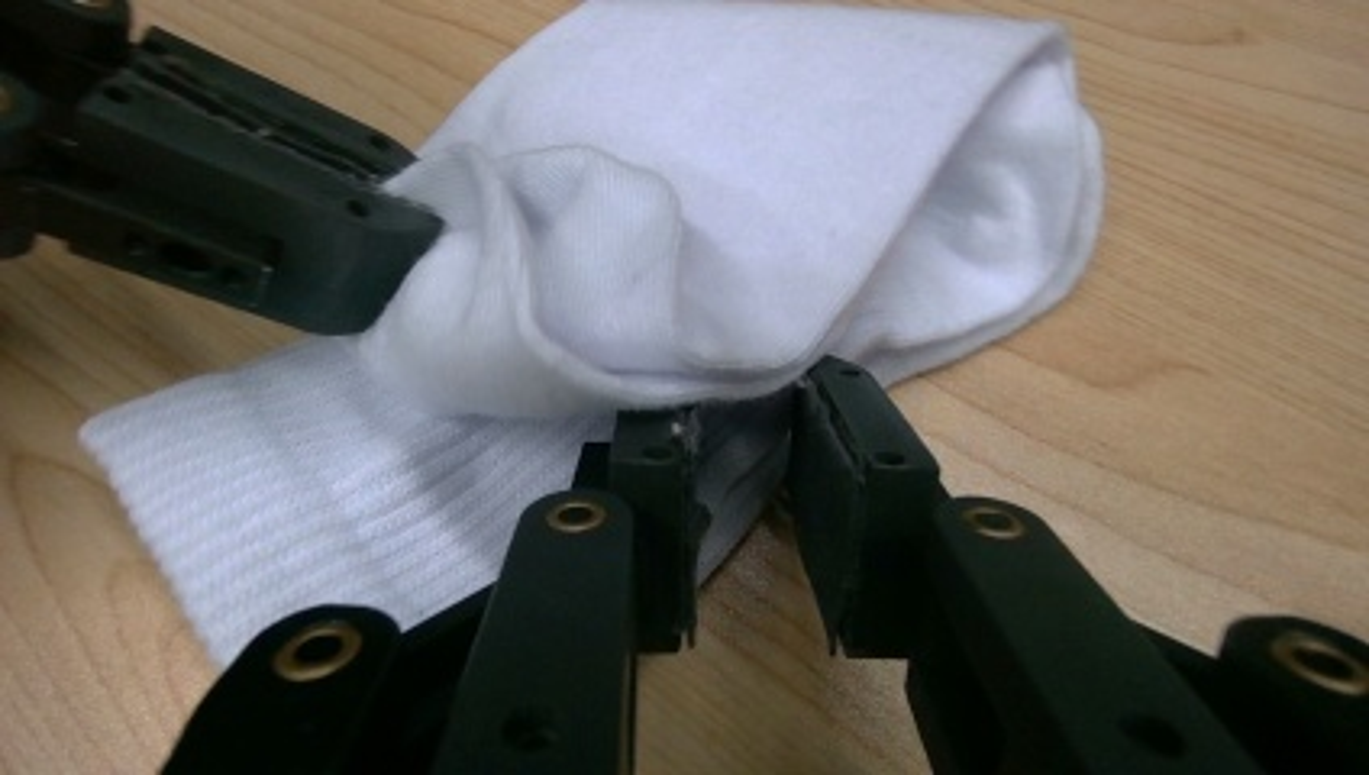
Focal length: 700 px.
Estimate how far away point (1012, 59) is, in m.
0.098
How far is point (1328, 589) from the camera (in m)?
0.101
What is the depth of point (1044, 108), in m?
0.101
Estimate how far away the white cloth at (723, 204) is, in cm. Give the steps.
Actual span ≈ 14.4 cm
Edge pixels: (124, 497), (1064, 38)
Span in the image = √((1064 - 124)² + (497 - 38)²) = 1046 px
Distance from the camera = focal length · actual span / span in the image = 700 · 14.4 / 1046 = 9.6 cm
